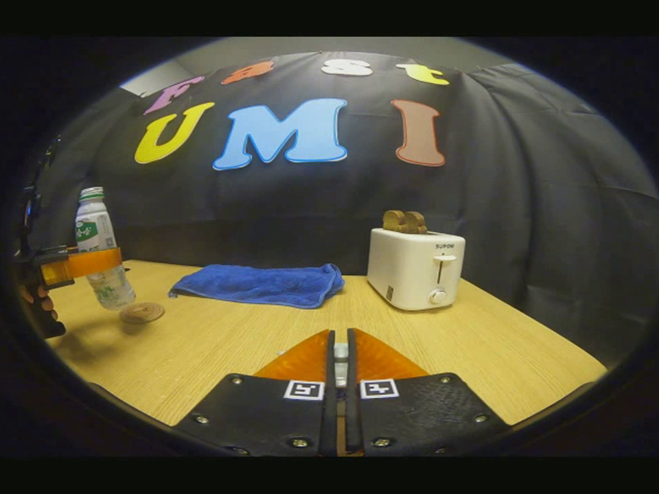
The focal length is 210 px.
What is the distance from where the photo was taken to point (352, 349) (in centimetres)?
10.5

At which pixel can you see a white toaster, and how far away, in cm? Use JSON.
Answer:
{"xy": [416, 267], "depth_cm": 30.5}

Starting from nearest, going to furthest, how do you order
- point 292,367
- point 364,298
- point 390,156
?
point 292,367
point 364,298
point 390,156

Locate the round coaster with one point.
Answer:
(141, 313)

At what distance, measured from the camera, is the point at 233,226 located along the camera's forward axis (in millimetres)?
498

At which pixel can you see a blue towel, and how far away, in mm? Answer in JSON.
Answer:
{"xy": [259, 284], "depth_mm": 363}

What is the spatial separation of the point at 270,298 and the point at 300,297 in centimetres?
5.4

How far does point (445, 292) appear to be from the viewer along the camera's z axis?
0.307m

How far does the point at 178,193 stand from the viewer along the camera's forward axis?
479 mm

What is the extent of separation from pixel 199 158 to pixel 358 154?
0.449 metres

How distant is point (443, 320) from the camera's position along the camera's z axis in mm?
282

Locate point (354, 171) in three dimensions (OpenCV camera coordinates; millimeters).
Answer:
(60, -208, 465)

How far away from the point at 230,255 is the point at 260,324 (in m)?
0.321

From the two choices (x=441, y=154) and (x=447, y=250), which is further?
(x=441, y=154)

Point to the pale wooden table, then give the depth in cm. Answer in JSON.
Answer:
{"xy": [270, 350], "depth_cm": 20.3}

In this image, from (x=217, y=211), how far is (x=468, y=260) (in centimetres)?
71.9

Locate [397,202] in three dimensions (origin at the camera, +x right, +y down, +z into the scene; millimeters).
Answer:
(165, -127, 480)

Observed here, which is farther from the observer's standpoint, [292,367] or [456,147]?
[456,147]

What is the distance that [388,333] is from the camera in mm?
252

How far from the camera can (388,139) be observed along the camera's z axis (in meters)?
0.446

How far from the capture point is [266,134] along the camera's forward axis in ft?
1.457
